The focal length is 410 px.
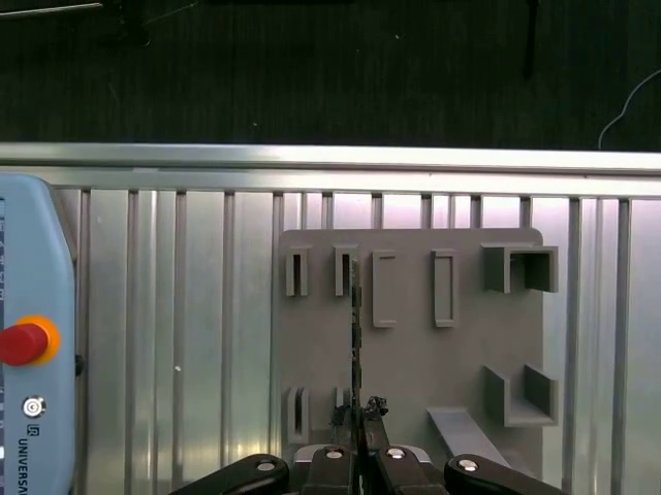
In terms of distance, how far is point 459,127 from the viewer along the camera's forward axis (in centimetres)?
115.1

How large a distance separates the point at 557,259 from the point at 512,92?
3.438 feet

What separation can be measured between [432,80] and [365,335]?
102.8cm

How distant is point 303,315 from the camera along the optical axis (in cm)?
32.3

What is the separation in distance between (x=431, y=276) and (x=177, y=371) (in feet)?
0.716

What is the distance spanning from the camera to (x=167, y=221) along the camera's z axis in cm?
33.0

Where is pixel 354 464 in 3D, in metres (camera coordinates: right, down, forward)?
(0.007, 0.057, 0.109)

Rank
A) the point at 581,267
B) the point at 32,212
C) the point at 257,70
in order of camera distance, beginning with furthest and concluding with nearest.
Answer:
the point at 257,70
the point at 581,267
the point at 32,212

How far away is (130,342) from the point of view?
0.332 meters

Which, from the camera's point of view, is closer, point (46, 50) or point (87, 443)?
point (87, 443)

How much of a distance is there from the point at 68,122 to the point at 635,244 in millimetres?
1339

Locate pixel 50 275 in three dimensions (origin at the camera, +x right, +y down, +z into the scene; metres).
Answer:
(-0.206, 0.017, 0.300)

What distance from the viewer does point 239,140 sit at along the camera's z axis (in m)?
1.144

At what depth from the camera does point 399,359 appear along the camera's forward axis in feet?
1.055

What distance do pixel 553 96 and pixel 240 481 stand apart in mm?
1341

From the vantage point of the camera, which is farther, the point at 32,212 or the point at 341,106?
the point at 341,106

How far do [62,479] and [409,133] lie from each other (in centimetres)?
107.4

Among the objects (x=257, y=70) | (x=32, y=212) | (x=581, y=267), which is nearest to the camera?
(x=32, y=212)

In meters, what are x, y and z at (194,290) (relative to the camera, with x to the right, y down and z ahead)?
(-0.109, 0.030, 0.330)

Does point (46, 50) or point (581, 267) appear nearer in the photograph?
point (581, 267)

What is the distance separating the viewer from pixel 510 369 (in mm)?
320

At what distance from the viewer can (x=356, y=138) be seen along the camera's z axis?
1147 millimetres

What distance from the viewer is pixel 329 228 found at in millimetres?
329
